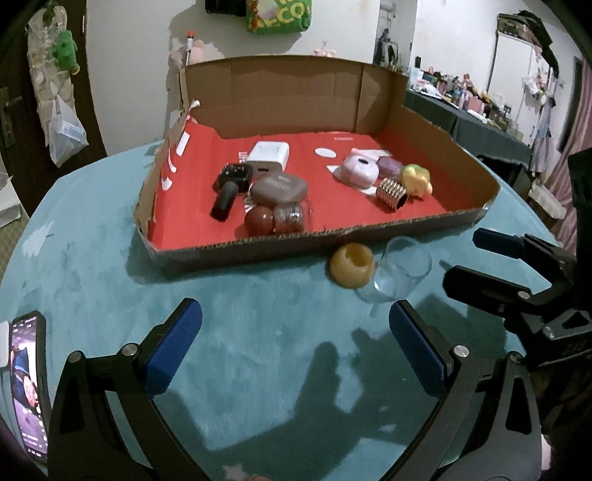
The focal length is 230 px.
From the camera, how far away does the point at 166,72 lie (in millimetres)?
861

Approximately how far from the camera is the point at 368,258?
0.552 ft

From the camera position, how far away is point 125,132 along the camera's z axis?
1.017m

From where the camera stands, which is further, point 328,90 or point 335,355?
point 328,90

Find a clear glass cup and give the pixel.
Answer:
(402, 270)

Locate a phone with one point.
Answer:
(28,385)

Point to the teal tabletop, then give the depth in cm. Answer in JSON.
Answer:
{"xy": [111, 281], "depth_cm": 15.2}

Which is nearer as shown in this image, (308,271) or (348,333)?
(348,333)

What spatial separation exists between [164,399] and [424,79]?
1740mm

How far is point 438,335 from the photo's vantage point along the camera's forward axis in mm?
72

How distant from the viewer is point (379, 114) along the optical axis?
0.358 m

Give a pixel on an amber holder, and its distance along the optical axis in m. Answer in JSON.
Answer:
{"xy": [352, 265], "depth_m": 0.164}

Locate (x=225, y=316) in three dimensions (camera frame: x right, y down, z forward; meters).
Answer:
(-0.047, 0.055, 0.146)

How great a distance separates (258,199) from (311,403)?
0.583 ft

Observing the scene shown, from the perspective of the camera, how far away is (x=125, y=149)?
1096 mm

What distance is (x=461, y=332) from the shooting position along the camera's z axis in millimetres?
138

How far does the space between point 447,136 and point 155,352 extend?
0.366m

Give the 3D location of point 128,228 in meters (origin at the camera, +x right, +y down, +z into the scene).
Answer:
(-0.176, -0.008, 0.197)

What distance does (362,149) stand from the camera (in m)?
0.339

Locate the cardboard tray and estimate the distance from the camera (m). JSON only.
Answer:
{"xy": [259, 248], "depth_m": 0.154}

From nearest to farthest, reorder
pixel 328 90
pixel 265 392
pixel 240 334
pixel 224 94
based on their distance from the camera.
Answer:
pixel 265 392 < pixel 240 334 < pixel 224 94 < pixel 328 90

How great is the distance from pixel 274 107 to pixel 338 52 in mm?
1139
